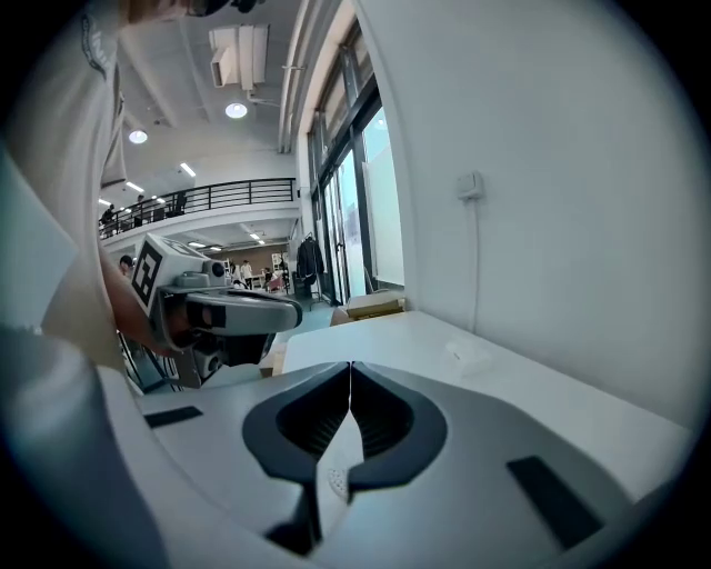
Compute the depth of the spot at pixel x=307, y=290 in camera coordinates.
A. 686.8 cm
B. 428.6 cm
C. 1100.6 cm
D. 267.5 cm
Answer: B
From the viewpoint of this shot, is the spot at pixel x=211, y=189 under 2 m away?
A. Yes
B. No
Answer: B
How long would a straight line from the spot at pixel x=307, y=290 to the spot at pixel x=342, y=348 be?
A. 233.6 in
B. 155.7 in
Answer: B
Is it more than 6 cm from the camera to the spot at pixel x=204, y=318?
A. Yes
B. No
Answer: A
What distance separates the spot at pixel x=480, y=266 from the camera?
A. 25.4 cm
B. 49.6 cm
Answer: B
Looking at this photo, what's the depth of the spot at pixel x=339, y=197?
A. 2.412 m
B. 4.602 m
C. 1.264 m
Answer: A
